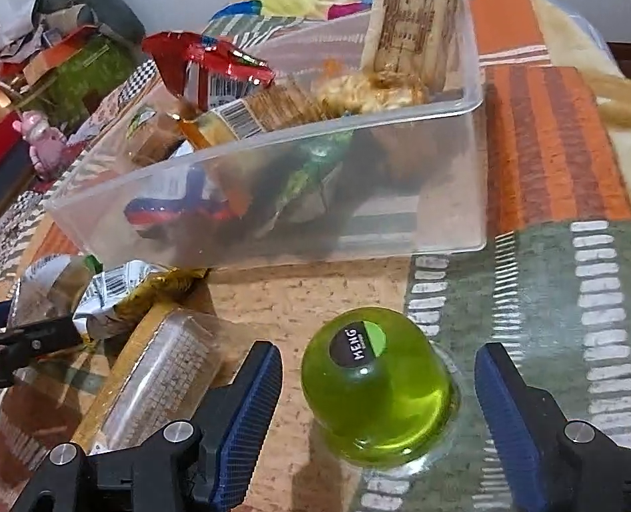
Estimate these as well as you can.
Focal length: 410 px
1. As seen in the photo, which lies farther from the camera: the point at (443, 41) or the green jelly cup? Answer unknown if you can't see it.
the point at (443, 41)
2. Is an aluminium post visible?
no
